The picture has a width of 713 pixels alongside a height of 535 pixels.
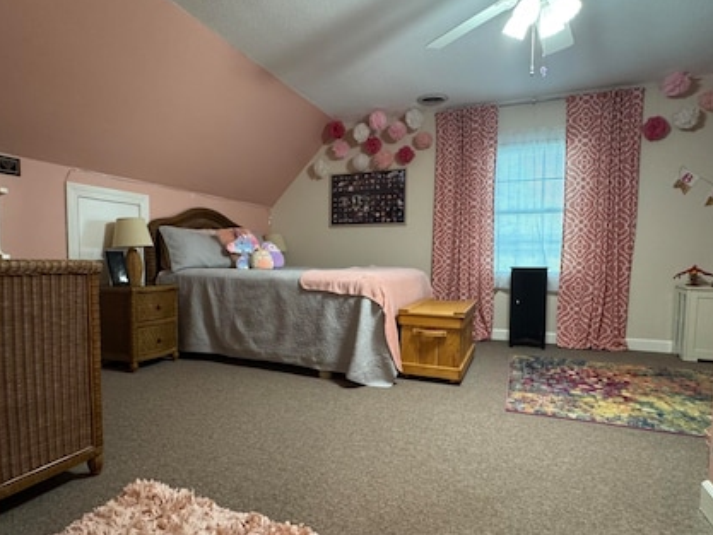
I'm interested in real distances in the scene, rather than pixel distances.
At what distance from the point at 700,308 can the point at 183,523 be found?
3.89 m

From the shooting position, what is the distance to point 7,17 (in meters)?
1.99

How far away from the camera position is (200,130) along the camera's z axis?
349 centimetres

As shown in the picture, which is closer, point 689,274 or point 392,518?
point 392,518

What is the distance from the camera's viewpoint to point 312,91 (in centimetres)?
386

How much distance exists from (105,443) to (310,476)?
93cm

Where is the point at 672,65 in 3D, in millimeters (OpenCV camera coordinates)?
(2411, -1538, 3537)

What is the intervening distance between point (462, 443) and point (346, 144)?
11.8ft

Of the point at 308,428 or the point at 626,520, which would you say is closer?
the point at 626,520

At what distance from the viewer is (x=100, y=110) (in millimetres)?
2725

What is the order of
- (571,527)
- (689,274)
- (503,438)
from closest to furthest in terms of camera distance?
(571,527)
(503,438)
(689,274)

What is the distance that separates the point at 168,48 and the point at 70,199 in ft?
4.32

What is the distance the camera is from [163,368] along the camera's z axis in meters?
2.90

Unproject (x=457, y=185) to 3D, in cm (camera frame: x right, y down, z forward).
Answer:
(97, -80, 432)

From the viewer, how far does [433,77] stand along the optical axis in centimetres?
363

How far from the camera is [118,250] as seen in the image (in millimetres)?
3240

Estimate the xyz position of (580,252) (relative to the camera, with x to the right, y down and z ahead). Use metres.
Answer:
(2.00, -0.12, 3.98)

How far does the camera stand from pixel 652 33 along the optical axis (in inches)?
119

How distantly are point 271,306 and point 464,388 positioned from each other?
4.59 feet

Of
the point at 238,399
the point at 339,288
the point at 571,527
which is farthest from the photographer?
the point at 339,288

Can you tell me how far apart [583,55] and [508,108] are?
93 cm

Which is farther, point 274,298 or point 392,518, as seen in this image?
point 274,298

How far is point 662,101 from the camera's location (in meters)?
3.86
